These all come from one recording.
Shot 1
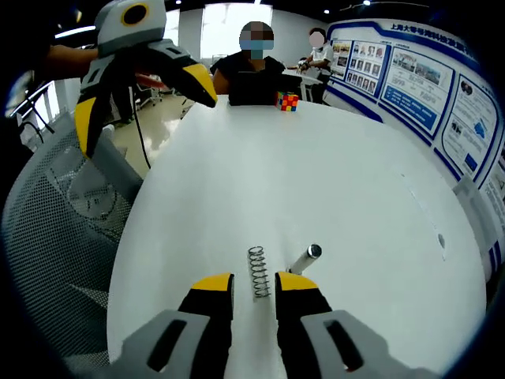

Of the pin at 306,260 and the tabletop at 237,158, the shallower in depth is the pin.
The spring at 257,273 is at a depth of 15.4cm.
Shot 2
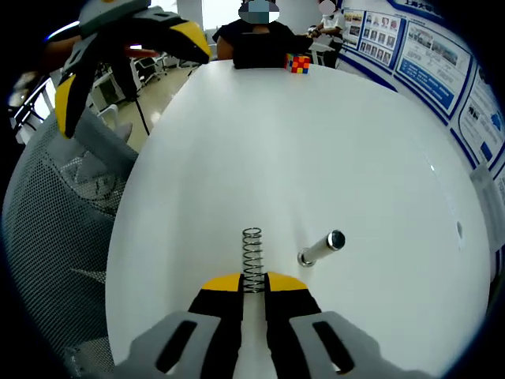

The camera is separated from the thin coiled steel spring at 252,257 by 13.3cm.
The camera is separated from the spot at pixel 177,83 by 224.0cm.
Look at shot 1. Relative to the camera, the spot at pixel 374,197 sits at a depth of 24.7cm.
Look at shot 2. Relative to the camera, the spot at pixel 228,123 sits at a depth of 22.6cm.
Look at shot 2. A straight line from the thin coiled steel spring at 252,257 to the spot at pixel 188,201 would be 8.4cm long.
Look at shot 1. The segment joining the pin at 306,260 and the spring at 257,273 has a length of 5.8cm.
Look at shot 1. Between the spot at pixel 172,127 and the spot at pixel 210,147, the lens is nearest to the spot at pixel 210,147.
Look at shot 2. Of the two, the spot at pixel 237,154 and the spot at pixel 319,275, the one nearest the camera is the spot at pixel 319,275.
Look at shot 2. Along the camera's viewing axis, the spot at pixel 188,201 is 16.0cm out.
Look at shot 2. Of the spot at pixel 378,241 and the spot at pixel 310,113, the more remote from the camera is the spot at pixel 310,113.
